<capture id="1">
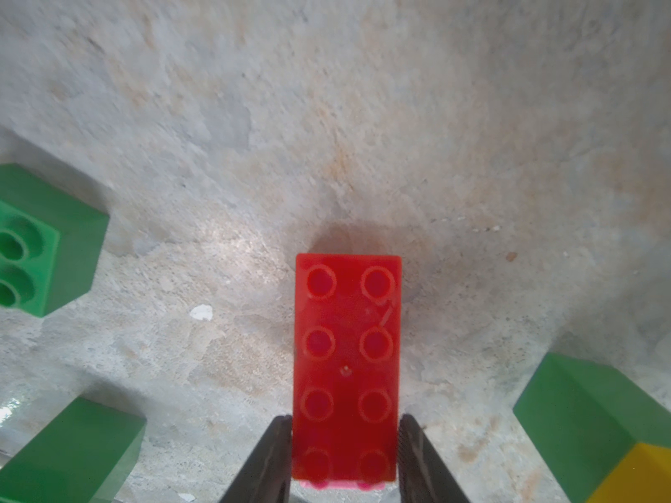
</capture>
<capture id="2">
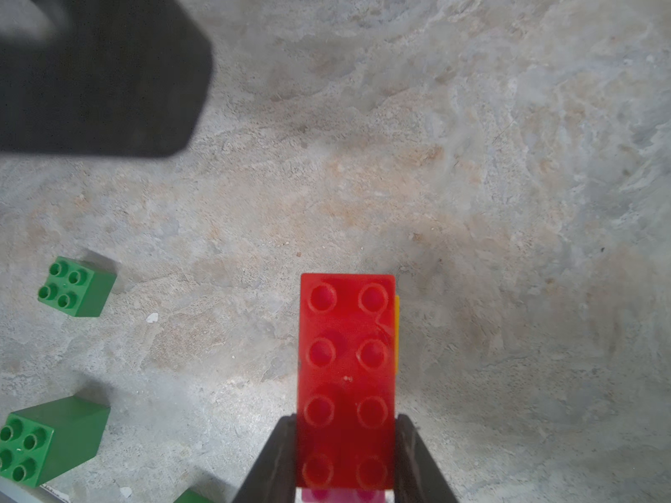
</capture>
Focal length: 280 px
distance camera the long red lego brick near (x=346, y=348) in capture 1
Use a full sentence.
As far as I can tell, the long red lego brick near (x=346, y=348) in capture 1 is 8.3 centimetres from the camera.

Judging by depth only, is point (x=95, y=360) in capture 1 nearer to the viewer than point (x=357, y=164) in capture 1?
No.

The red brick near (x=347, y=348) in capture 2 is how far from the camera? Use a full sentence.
Seen from the camera, the red brick near (x=347, y=348) in capture 2 lies at a depth of 8.5 centimetres.

